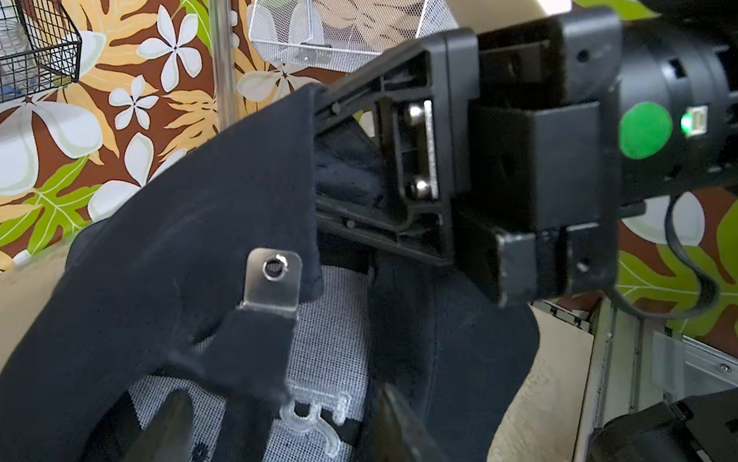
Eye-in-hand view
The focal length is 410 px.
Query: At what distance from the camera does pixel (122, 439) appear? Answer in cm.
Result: 12cm
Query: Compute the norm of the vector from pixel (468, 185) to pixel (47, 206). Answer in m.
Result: 0.72m
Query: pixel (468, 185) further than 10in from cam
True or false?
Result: false
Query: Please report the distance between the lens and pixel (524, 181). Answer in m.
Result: 0.11m
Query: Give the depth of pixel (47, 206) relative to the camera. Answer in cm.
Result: 59cm
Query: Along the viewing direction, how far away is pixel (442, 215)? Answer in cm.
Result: 13cm
